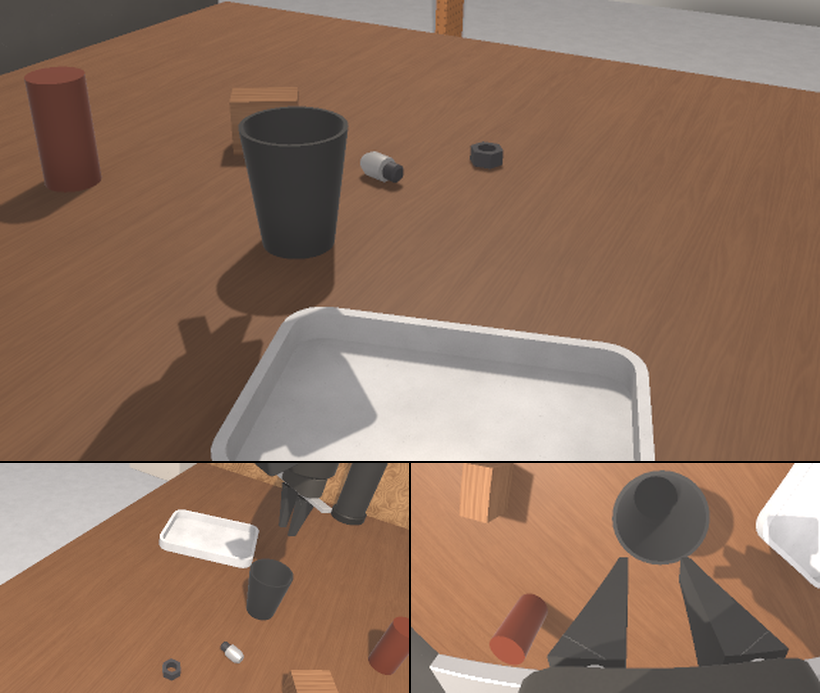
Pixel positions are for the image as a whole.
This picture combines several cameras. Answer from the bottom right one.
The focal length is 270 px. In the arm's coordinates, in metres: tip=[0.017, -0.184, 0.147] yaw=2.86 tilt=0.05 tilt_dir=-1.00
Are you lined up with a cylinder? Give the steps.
Cylinder: pixel (519, 629)
Where the gripper would land: (647, 495)
Error right in the picture ≈ -0.137 m
Error up in the picture ≈ -0.131 m
Picture right, in the arm's axes = (cos(yaw), sin(yaw)) = (cos(2.86), sin(2.86)) = (-0.961, 0.278)
Picture up, in the arm's axes = (-sin(yaw), cos(yaw)) = (-0.278, -0.961)
Move = error right × picture right + error up × picture up = -0.137 × (-0.961, 0.278) + (-0.131) × (-0.278, -0.961) = (0.168, 0.088) m
New position = tip + move = (0.017, -0.184) + (0.168, 0.088) = (0.185, -0.096) m
Distance to move = √(0.168² + 0.088²) = 0.190 m
Lined up (within 0.02 m)? 0.190 ≥ 0.02, so no
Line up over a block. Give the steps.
Block: pixel (485, 489)
Where the gripper would land: (647, 495)
Error right in the picture ≈ -0.157 m
Error up in the picture ≈ 0.019 m
Picture right, in the arm's axes = (cos(yaw), sin(yaw)) = (cos(2.86), sin(2.86)) = (-0.961, 0.278)
Picture up, in the arm's axes = (-sin(yaw), cos(yaw)) = (-0.278, -0.961)
Move = error right × picture right + error up × picture up = -0.157 × (-0.961, 0.278) + 0.019 × (-0.278, -0.961) = (0.146, -0.062) m
New position = tip + move = (0.017, -0.184) + (0.146, -0.062) = (0.163, -0.246) m
Distance to move = √(0.146² + (-0.062)²) = 0.159 m
Already lined up (within 0.02 m)? 0.159 ≥ 0.02, so no
